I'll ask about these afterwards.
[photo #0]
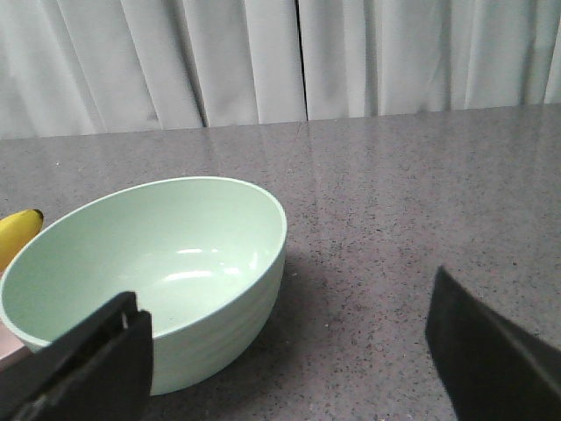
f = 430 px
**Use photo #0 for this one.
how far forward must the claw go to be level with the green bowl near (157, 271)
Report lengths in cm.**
About 24.9 centimetres, forward only.

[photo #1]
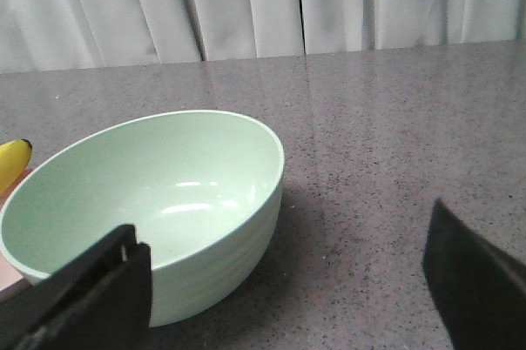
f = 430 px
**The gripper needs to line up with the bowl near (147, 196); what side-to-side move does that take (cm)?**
About 12.3 centimetres to the left.

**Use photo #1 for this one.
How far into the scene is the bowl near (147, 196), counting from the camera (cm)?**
Looks like 39.6 centimetres.

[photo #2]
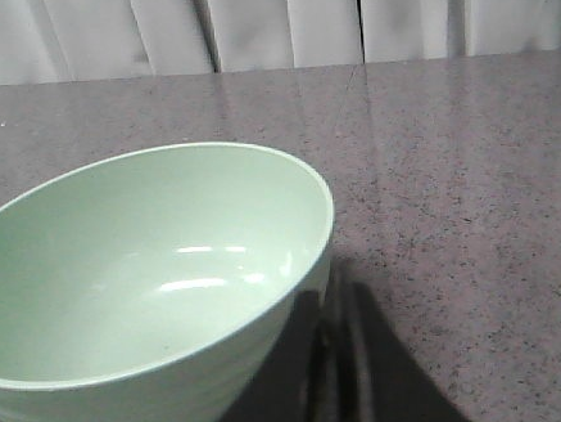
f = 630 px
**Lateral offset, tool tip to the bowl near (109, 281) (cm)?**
Looks like 13.6 centimetres to the left.

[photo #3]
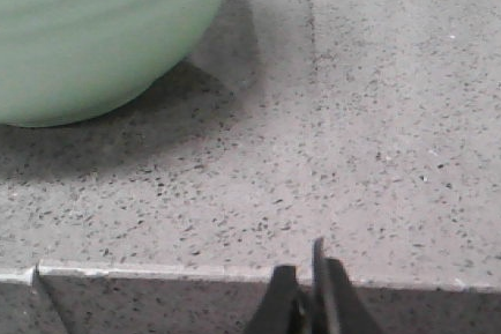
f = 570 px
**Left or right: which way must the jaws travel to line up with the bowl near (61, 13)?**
Left, I think.

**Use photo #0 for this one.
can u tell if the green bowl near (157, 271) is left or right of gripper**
Left!

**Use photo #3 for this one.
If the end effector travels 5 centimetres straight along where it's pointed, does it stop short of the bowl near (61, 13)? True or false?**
true

